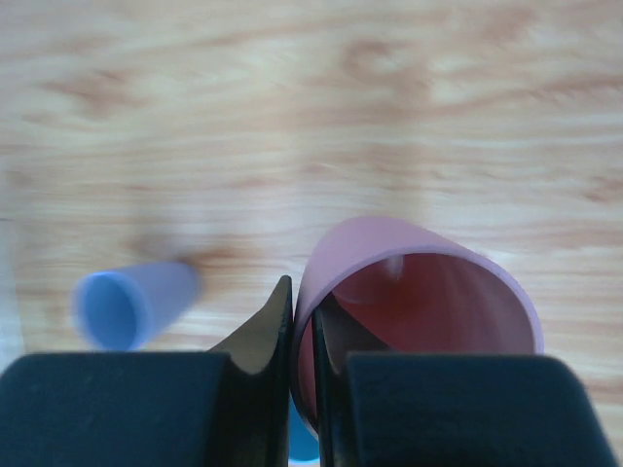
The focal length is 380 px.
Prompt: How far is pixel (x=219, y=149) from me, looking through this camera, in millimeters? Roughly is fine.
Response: 394 mm

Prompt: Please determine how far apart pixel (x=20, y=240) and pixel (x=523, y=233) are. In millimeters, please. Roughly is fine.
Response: 593 mm

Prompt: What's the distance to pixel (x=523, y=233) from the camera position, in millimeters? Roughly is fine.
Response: 321 mm

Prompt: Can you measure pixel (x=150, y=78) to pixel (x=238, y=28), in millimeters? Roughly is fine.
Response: 114 mm

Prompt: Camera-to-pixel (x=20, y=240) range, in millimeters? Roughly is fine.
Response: 496 mm

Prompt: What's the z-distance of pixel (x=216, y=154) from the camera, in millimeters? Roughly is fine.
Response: 396 mm

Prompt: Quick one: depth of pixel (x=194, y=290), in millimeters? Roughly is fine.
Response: 404 mm

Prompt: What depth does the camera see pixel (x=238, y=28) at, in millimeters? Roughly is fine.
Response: 371 mm

